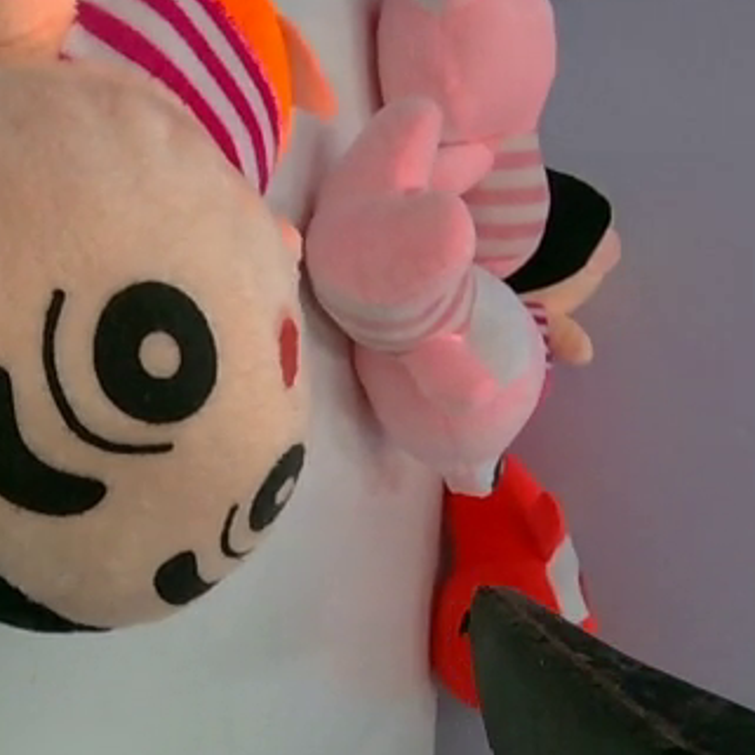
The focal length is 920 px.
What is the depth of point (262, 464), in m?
0.16
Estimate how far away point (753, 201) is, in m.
0.62
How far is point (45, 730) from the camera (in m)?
0.26
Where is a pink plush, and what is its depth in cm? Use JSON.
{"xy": [450, 361], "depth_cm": 41.3}
